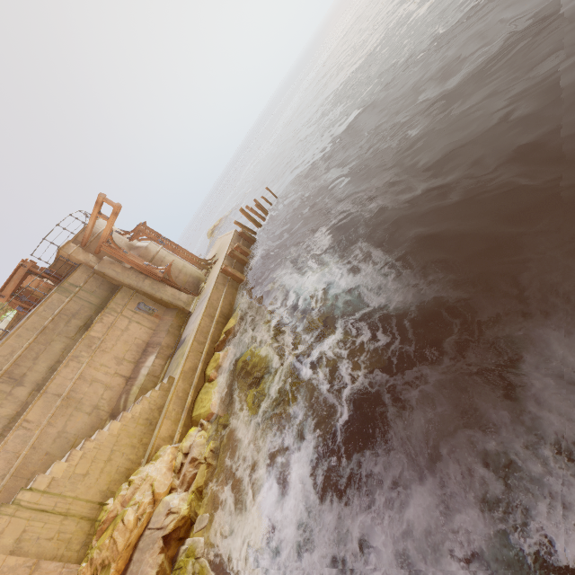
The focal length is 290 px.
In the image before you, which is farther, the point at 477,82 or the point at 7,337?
the point at 7,337

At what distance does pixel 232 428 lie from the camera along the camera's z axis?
374 inches

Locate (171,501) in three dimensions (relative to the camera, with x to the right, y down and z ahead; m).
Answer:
(-3.24, 5.97, 8.01)

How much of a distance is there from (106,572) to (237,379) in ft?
20.5

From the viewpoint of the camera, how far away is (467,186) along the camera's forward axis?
758 cm

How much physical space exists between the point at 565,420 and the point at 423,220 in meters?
5.72

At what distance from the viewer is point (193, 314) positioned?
620 inches

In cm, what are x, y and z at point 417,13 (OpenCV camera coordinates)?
(941, -1983, 2084)

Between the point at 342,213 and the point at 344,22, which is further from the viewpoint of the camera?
the point at 344,22

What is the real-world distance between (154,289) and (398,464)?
14.5 metres

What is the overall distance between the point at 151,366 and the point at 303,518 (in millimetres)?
10107

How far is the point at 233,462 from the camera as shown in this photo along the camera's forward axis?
26.7 ft

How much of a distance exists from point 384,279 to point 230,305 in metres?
9.61

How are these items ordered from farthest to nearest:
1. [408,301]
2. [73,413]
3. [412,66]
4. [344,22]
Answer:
[344,22] → [412,66] → [73,413] → [408,301]

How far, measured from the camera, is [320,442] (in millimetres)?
6273

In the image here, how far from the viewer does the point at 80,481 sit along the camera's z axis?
7.99 m

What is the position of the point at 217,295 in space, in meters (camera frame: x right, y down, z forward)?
(-3.70, 0.41, 15.27)

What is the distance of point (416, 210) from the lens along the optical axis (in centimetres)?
862

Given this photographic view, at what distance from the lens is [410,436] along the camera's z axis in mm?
5109

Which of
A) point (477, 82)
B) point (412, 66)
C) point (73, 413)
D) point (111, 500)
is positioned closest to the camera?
point (111, 500)

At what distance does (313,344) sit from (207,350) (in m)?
6.43

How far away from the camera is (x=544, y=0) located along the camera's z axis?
30.1 feet

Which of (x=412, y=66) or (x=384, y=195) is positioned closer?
(x=384, y=195)
